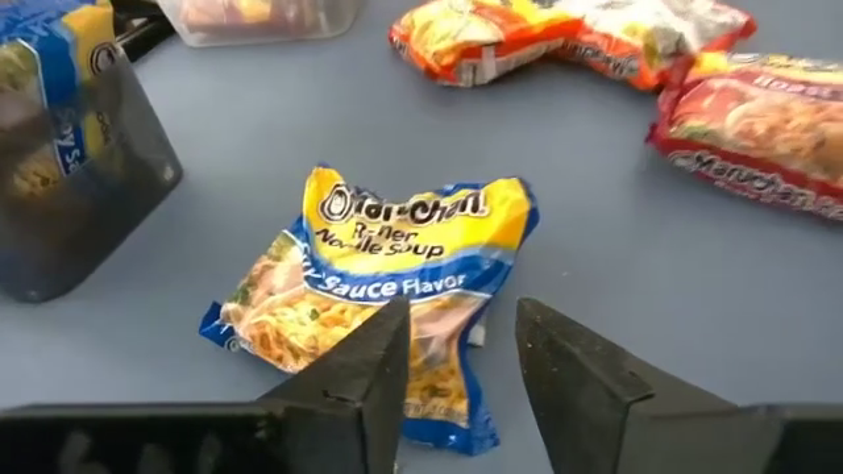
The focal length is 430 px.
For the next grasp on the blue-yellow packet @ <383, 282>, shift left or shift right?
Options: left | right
left
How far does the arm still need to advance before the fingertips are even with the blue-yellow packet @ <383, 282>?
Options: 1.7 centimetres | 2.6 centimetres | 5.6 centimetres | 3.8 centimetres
5.6 centimetres
